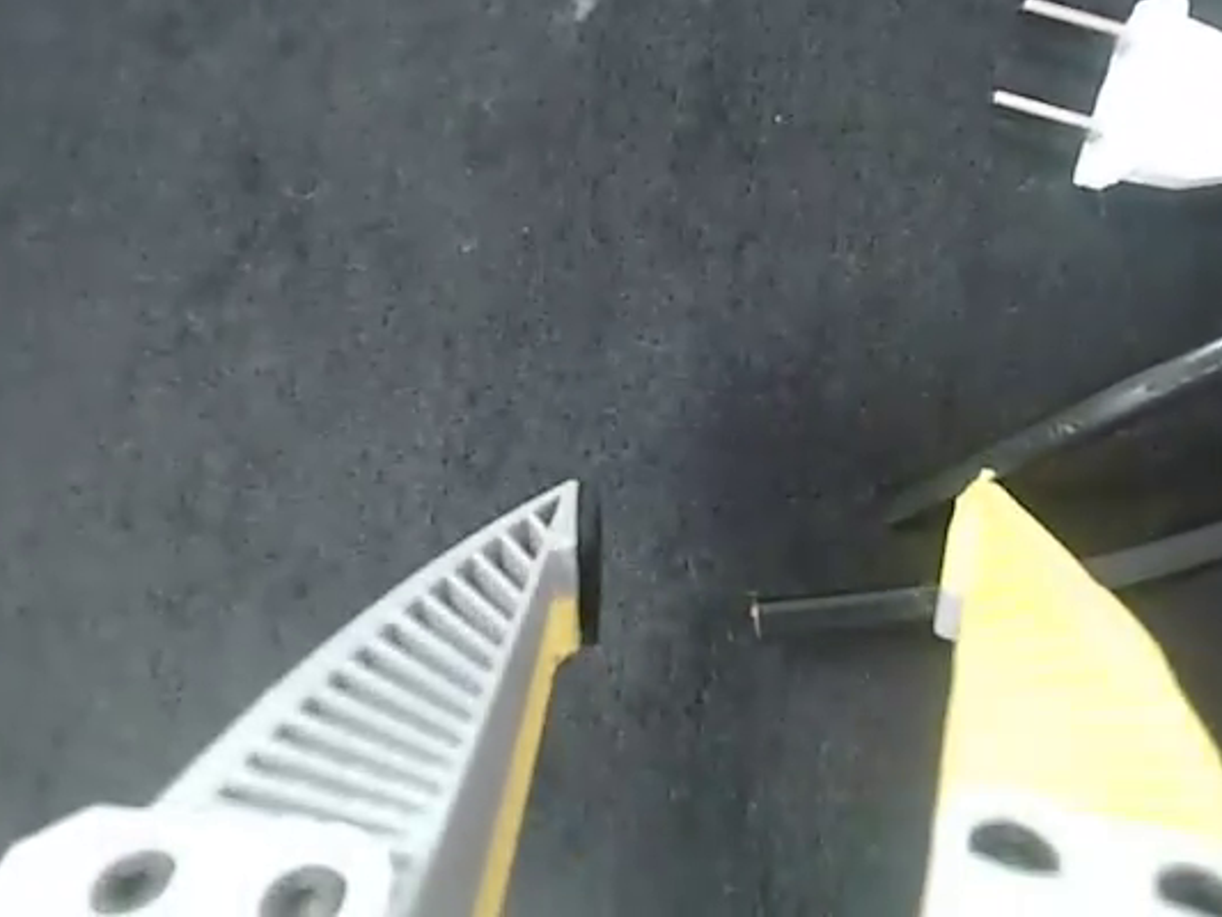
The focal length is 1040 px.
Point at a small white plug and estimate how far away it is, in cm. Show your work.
Position in the image: (1195, 113)
Endpoints: (1193, 188), (1207, 26)
Apparent size = √((1207 − 1193)² + (188 − 26)²) = 163 px
Actual size ≈ 2.0 cm
Depth = focal length × actual size / apparent size = 1040 × 2.0 / 163 = 12.8 cm
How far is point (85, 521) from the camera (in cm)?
16.2
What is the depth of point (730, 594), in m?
0.148
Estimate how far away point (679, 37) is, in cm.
14.9
